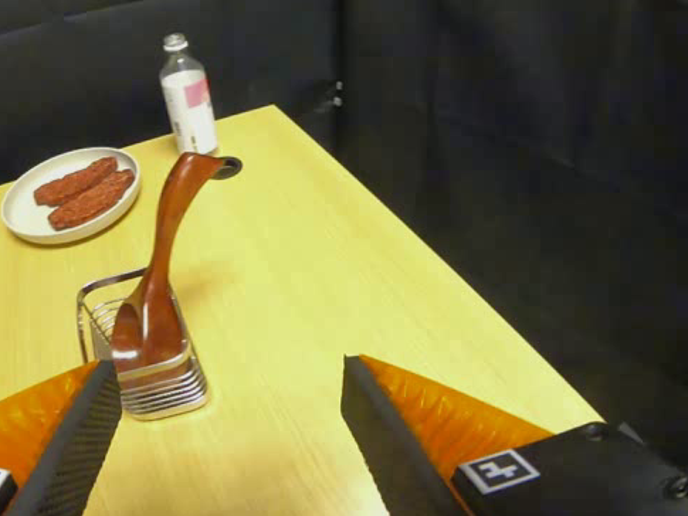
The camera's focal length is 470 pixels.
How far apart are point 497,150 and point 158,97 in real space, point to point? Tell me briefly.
~0.656 meters
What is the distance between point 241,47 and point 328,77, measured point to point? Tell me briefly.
Close to 0.251 meters.
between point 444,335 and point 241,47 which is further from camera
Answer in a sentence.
Point 241,47 is further away.
